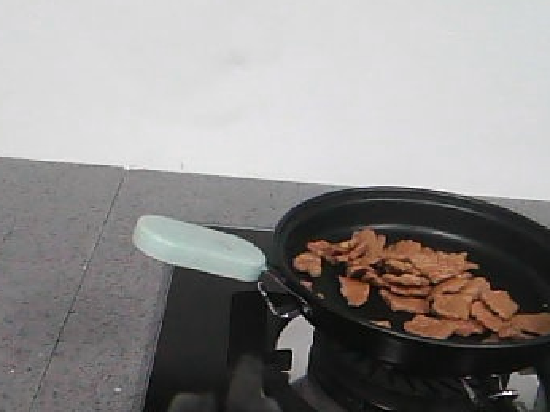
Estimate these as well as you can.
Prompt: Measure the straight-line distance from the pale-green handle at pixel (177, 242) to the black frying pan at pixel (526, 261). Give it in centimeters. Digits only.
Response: 22.1

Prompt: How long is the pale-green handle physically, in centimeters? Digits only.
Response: 6.4

